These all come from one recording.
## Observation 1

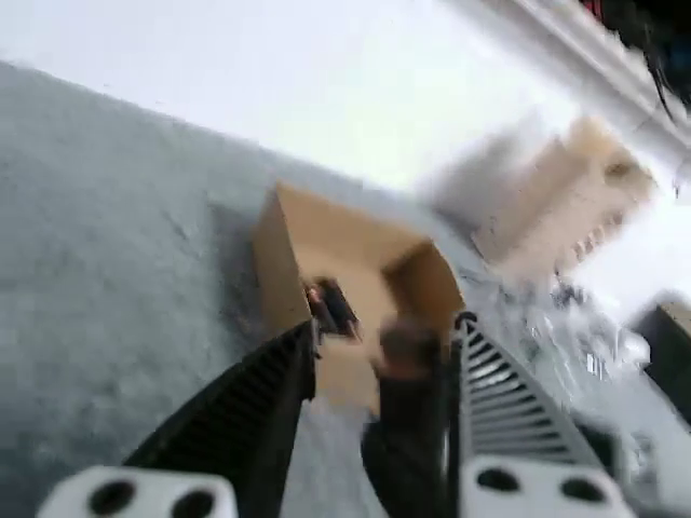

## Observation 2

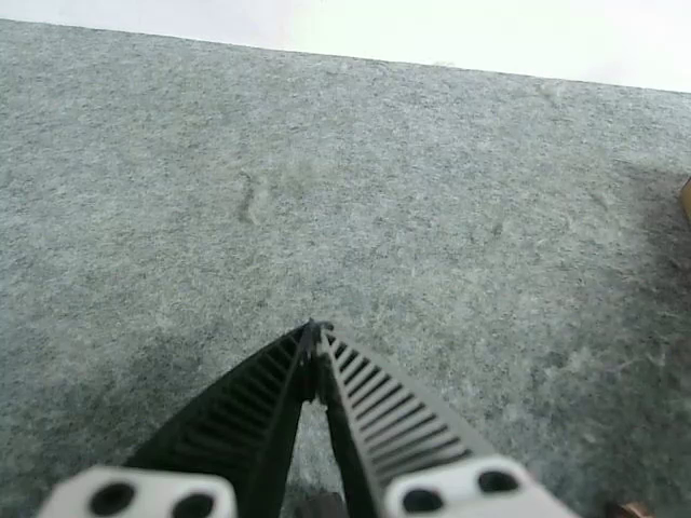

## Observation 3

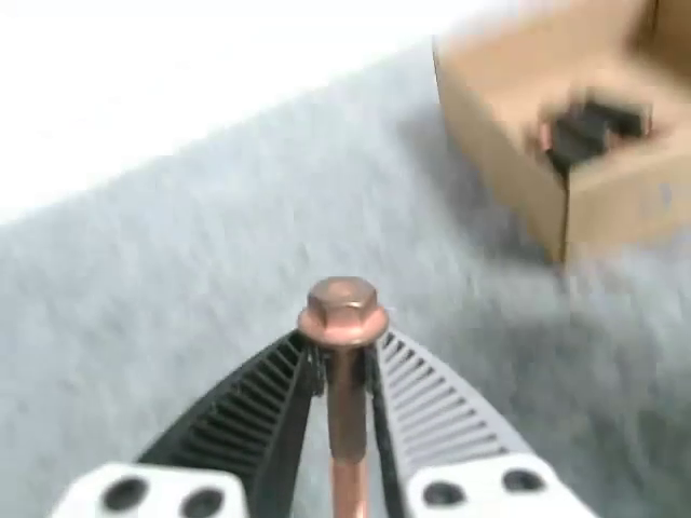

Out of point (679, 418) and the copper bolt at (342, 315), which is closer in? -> The copper bolt at (342, 315).
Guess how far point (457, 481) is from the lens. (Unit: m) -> 0.073m.
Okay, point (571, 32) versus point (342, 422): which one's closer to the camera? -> Point (342, 422).
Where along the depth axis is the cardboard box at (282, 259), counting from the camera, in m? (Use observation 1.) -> 0.311m.
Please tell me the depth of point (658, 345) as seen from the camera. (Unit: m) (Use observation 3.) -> 0.198m.
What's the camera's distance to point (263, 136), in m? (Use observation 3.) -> 0.384m.
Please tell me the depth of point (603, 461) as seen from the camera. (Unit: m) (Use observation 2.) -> 0.193m.
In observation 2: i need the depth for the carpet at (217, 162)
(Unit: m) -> 0.312m.
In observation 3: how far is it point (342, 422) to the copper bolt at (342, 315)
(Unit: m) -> 0.033m.
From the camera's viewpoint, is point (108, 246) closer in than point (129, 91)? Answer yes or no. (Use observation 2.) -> Yes.
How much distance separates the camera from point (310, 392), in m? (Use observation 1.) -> 0.121m.
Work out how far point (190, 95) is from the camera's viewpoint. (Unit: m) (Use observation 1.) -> 0.437m.
